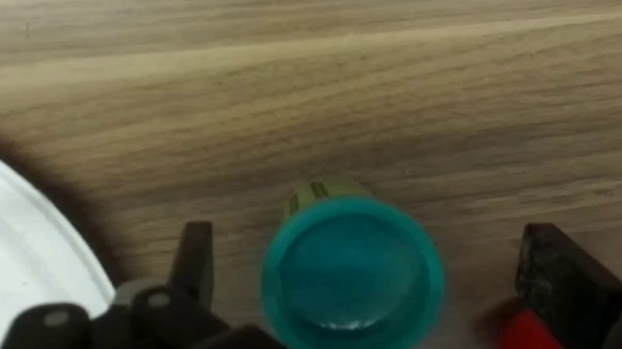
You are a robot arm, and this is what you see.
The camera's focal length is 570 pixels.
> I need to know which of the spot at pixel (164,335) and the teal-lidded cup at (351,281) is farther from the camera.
The teal-lidded cup at (351,281)
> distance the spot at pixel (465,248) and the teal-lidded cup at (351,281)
7 cm
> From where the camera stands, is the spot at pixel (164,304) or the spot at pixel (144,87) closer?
The spot at pixel (164,304)
